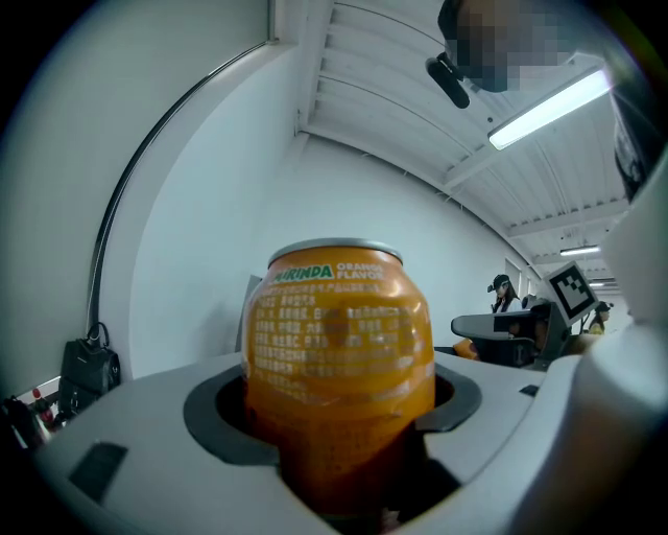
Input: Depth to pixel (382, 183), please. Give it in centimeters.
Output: Approx. 169.3 centimeters.
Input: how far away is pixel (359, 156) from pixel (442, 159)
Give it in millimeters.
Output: Approx. 1049 millimeters.
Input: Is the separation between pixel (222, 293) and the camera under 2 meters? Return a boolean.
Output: True
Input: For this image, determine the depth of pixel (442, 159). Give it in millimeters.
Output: Approx. 1512 millimeters.
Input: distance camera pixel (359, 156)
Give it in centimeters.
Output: Approx. 166.2 centimeters.
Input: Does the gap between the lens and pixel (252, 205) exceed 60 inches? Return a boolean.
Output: False
